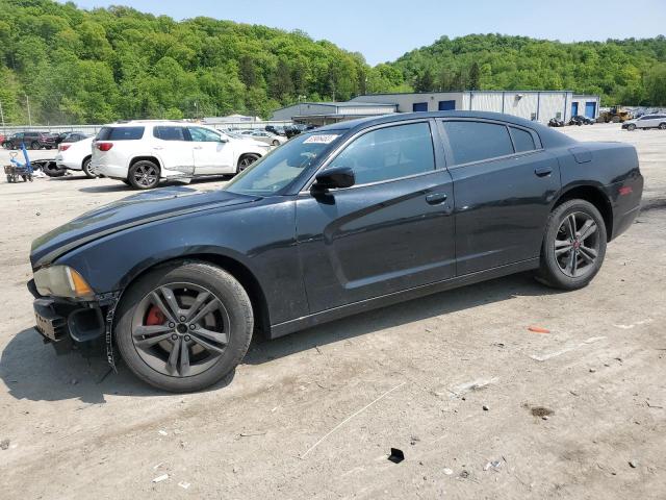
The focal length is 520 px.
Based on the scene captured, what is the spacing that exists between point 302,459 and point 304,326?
1047 millimetres

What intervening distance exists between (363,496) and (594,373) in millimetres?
1763

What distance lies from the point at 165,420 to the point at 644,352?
3.02 meters

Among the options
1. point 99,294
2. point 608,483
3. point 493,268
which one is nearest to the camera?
point 608,483

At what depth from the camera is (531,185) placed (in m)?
4.17

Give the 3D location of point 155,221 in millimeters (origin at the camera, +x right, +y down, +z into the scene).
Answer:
(-1080, -174, 3146)

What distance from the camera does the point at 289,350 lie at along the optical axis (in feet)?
12.0

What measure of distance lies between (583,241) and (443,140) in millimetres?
1627

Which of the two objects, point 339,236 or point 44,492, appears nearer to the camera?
point 44,492

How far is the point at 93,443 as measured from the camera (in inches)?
105

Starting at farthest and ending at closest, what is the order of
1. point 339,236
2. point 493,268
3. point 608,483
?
point 493,268 → point 339,236 → point 608,483

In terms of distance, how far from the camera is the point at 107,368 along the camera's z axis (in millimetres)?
3463

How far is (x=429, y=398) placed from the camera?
9.63 ft

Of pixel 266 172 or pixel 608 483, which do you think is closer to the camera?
pixel 608 483

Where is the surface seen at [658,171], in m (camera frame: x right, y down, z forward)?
(7.88, -1.90, 12.52)

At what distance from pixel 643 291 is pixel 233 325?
359 centimetres

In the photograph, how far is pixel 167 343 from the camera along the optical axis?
310cm

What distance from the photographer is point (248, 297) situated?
126 inches

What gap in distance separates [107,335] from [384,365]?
5.54ft

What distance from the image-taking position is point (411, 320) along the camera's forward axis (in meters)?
4.10

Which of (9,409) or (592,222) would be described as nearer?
(9,409)

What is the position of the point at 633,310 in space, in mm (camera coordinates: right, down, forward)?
(2370, 481, 4082)

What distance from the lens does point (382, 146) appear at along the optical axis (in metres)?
3.80
